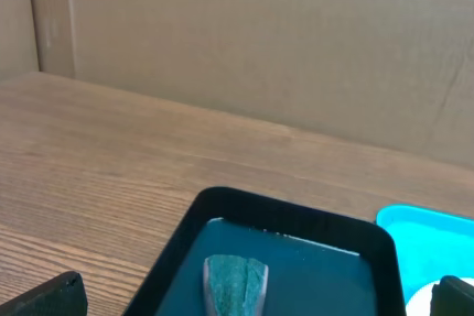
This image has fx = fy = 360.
If this photo were flipped left to right, which half would the part of the cyan-blue tray seen at <449, 244> appear in, right or left?

Left

Which way should the black tray seen at <333, 306> be pushed to move it toward the middle of the photo, right or left?

Left

